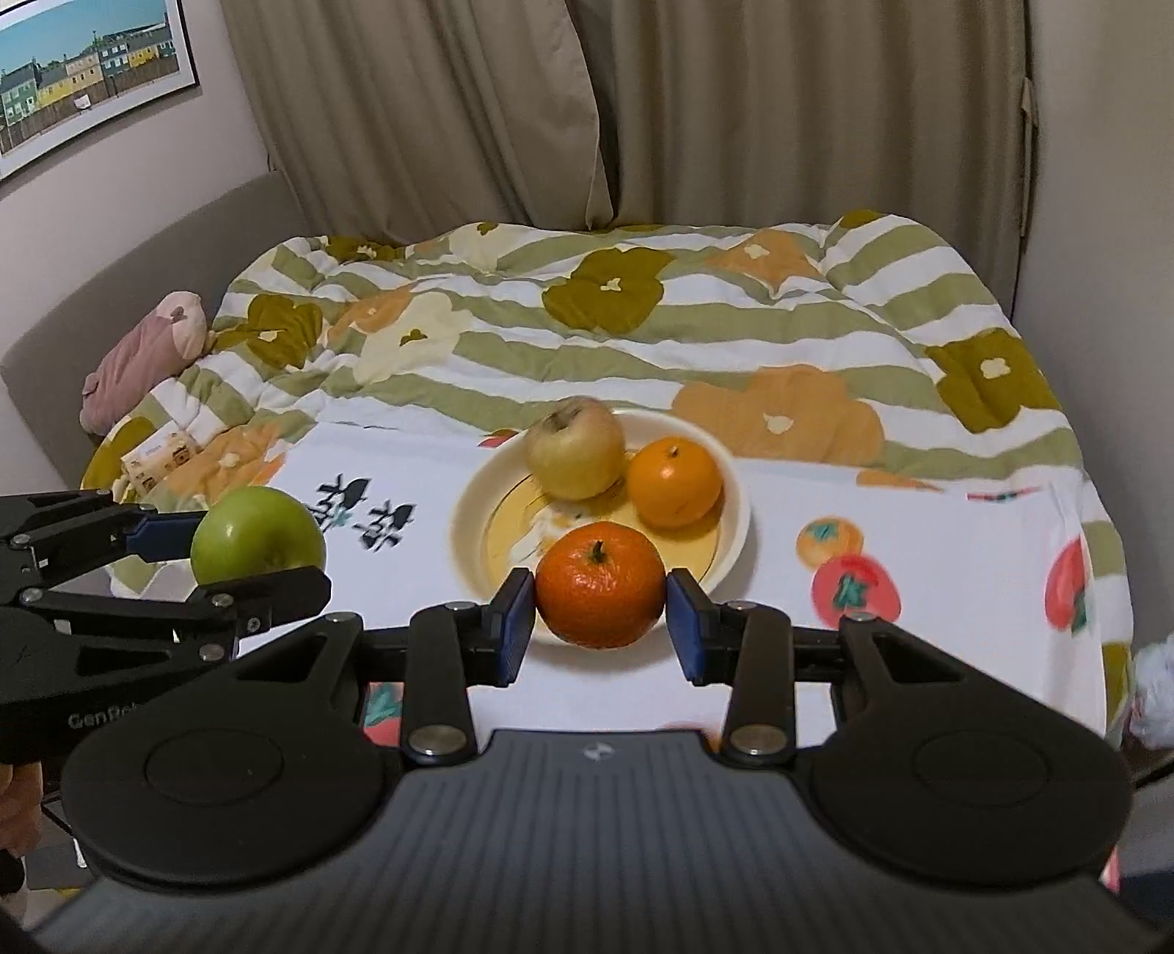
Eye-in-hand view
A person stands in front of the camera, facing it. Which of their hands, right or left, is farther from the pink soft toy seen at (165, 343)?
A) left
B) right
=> A)
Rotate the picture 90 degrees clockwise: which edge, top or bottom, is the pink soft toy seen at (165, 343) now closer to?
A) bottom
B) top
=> B)
